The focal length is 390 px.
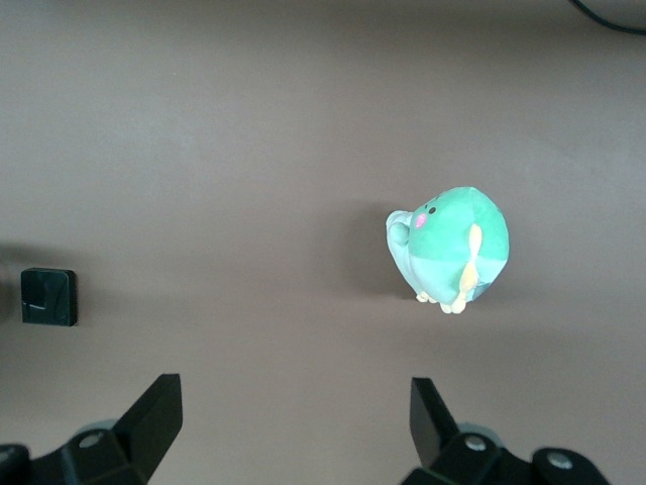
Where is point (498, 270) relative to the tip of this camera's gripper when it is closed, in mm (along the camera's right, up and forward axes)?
(186, 33, 232)

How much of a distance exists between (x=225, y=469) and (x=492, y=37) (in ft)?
2.47

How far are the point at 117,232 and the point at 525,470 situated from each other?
0.60 meters

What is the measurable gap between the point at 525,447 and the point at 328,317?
0.37m

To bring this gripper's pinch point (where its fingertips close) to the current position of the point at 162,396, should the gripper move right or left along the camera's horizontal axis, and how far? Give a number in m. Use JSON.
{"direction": "left", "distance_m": 0.045}

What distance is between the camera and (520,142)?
1.782ft

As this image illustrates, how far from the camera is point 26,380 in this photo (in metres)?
0.61

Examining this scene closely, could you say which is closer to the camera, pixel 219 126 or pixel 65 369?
pixel 219 126

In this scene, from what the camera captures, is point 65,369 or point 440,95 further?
point 65,369

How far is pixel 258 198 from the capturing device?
1.847 feet

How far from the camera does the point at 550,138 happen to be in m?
0.54

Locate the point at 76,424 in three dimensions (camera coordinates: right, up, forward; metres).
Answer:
(-0.397, -0.288, 0.616)

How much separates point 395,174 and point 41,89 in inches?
20.40

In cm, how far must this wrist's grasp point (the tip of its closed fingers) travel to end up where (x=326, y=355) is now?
43.9

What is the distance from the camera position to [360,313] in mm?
579

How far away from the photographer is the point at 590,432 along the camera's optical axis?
1.939ft

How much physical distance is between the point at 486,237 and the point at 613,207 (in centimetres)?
30.8

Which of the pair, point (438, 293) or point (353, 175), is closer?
point (438, 293)

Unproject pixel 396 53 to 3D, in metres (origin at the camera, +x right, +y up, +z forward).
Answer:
(0.097, 0.262, 0.533)

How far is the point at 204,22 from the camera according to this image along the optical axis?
535mm

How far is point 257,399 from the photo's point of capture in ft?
1.97

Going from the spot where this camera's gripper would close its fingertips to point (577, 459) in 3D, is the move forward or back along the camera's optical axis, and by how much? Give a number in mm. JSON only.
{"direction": "back", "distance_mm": 68}

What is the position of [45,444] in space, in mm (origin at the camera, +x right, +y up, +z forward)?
(-448, -321, 621)

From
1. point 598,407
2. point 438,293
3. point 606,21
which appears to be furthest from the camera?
point 598,407

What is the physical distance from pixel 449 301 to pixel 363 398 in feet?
0.88

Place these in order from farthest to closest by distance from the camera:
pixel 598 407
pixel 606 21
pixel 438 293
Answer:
pixel 598 407
pixel 606 21
pixel 438 293

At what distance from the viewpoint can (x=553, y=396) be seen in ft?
1.92
